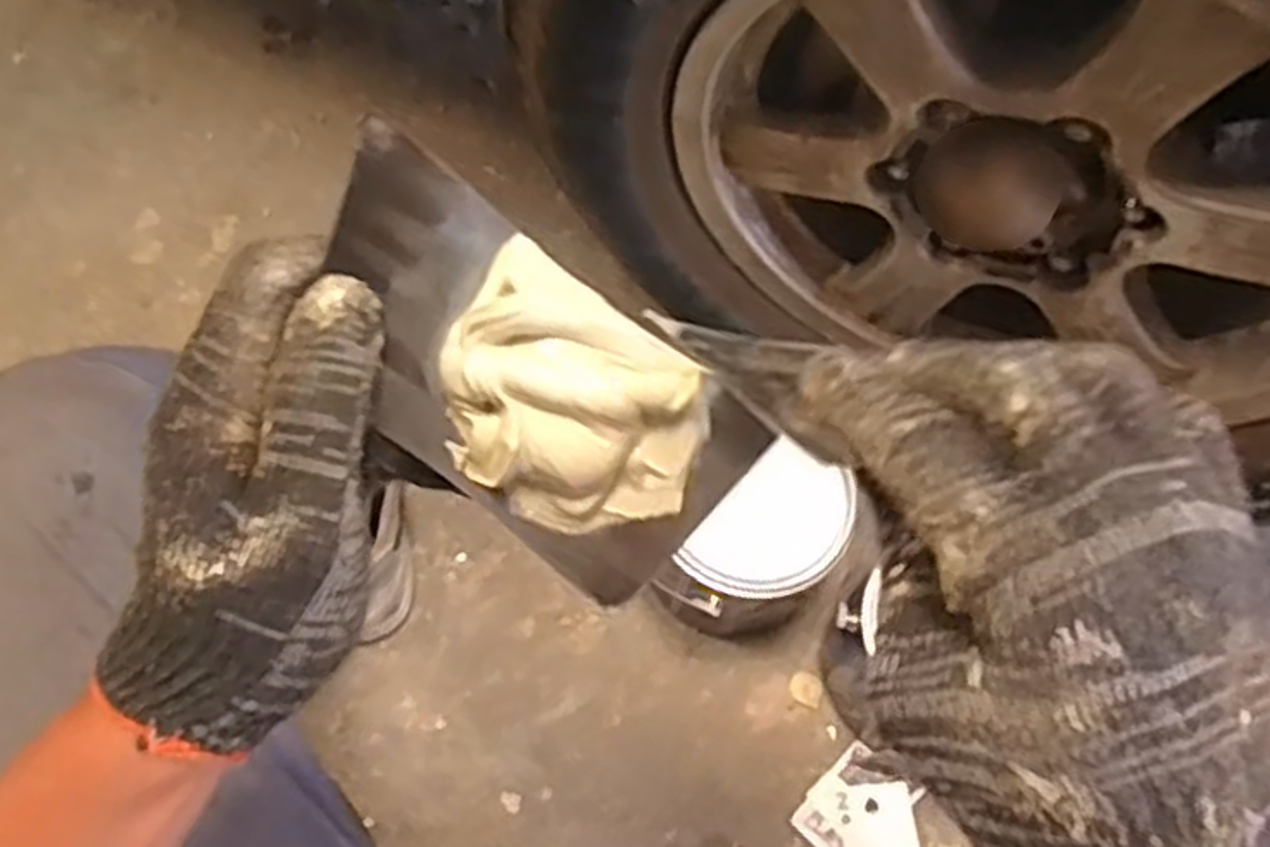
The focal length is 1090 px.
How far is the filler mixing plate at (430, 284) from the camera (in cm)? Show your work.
Edges: (351, 162), (741, 480)
Real span ≈ 13.0 cm
Span in the image = √((741 − 351)² + (480 − 162)²) = 503 px
Depth = focal length × real span / span in the image = 1090 × 13.0 / 503 = 28.2 cm
